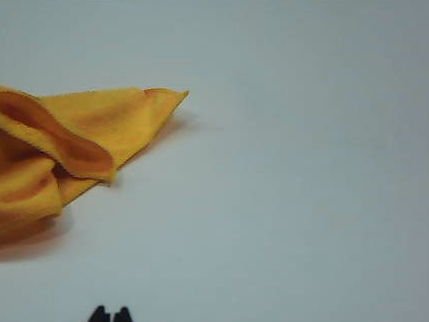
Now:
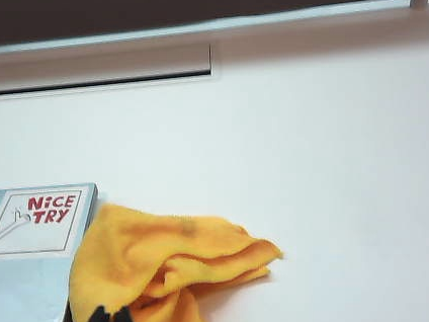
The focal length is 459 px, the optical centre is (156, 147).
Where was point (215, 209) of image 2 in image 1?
[99, 83]
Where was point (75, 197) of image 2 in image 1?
out of view
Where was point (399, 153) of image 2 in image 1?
[288, 55]
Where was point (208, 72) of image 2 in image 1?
out of view
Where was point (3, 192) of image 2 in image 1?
out of view
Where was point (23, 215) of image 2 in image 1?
out of view
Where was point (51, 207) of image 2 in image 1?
out of view
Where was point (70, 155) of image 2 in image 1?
out of view
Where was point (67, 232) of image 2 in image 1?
out of view
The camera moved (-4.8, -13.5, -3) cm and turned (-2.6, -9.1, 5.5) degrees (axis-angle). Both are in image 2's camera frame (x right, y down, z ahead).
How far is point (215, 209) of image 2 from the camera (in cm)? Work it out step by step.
In image 1: (99, 83)
Lens distortion: small
Without the rotation = (99, 83) rotated by (2.6, 9.1, -5.5) degrees = (165, 64)
Parallax in y = 64 - 209 = -145 px
Pixels from centre = 64 - 147 = -83 px
Depth = (focal length · move down - pixels from centre · move ahead) / parallax = (459 · (-13.5) - (-83) · (-3)) / (-145) = (-6196.5 - 249) / (-145) = -6445.5 / (-145) = 44.5 cm
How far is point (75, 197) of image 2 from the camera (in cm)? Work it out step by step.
In image 1: out of view, so can't triangulate
Depth by eye ≈ 46.1 cm
